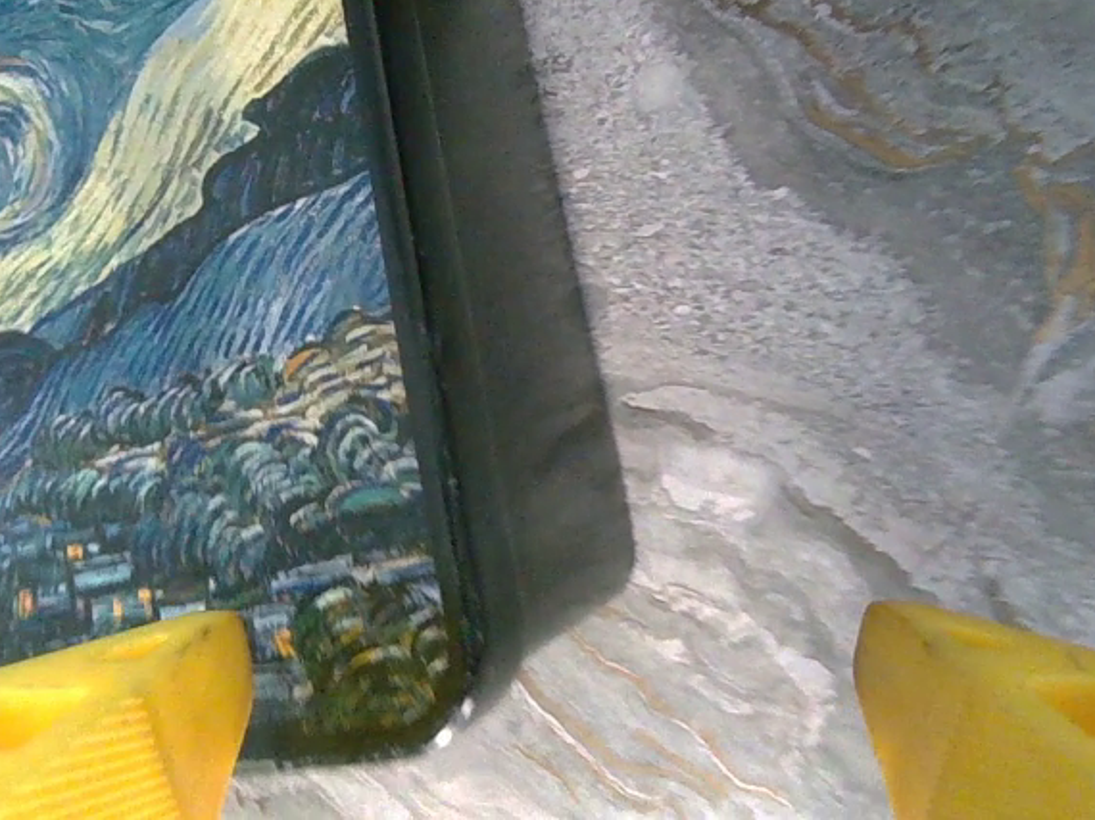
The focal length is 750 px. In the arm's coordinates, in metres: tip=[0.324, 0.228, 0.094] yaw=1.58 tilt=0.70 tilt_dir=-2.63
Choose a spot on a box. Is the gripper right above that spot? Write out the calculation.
Box: at (162, 323)
Going straight down, the gripper lands at: (685, 572)
Gap right in the image: about -0.057 m
Gap up in the image: about 0.044 m
Image right, in the arm's axes = (cos(yaw), sin(yaw)) = (cos(1.58), sin(1.58)) = (-0.009, 1.000)
Image up, in the arm's axes = (-sin(yaw), cos(yaw)) = (-1.000, -0.009)
Move = gap right * image right + gap up * image up = -0.057 * (-0.009, 1.000) + 0.044 * (-1.000, -0.009) = (-0.043, -0.057) m
Goal = tip + move = (0.324, 0.228) + (-0.043, -0.057) = (0.281, 0.171) m
Length of the move = sqrt((-0.043)^2 + (-0.057)^2) = 0.071 m
Lined up (within 0.02 m)? 0.071 >= 0.02, so no
